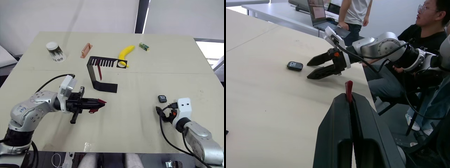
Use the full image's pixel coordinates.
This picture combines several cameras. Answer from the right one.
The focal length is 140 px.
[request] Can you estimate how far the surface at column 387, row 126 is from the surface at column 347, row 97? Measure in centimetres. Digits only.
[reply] 3.0
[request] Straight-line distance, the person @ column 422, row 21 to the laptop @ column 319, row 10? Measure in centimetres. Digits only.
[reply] 76.6
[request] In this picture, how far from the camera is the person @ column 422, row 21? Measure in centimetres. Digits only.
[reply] 90.6
